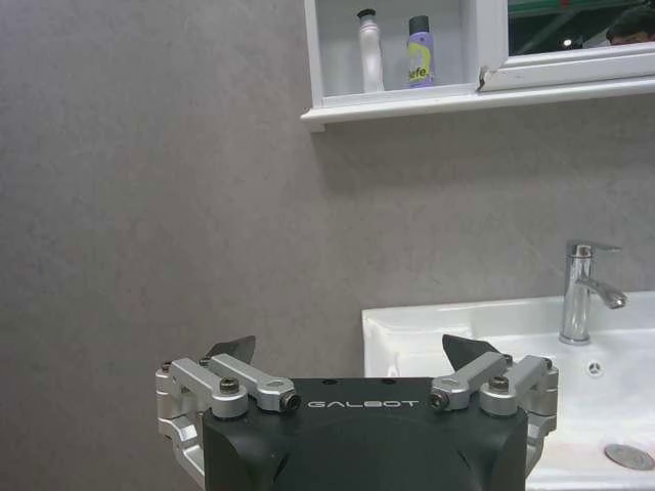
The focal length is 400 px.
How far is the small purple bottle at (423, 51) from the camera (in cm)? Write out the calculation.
Actual size ≈ 4.3 cm
Opposite edges: (407, 52), (433, 51)
Size in pixels = √((433 − 407)² + (52 − 51)²) = 26 px
Depth = focal length × actual size / size in pixels = 400 × 4.3 / 26 = 66.2 cm
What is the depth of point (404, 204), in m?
0.81
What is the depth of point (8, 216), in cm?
87.6
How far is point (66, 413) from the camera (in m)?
0.94
